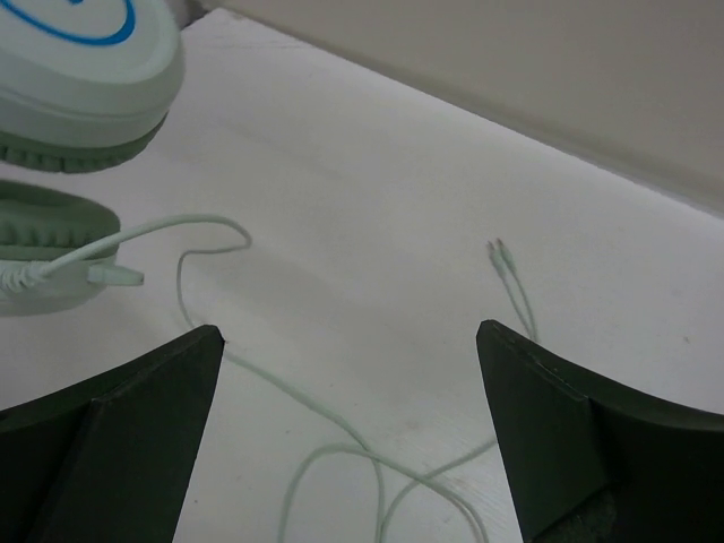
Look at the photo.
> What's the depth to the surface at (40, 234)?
Roughly 185 millimetres.
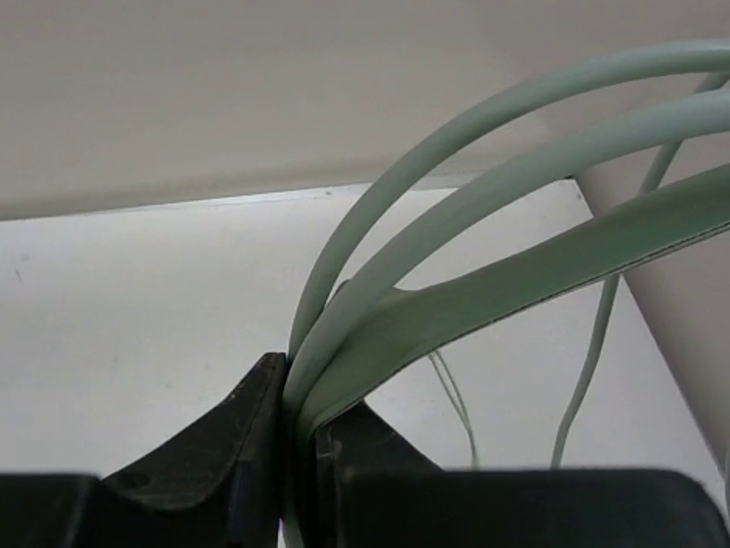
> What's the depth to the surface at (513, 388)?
Roughly 758 millimetres.
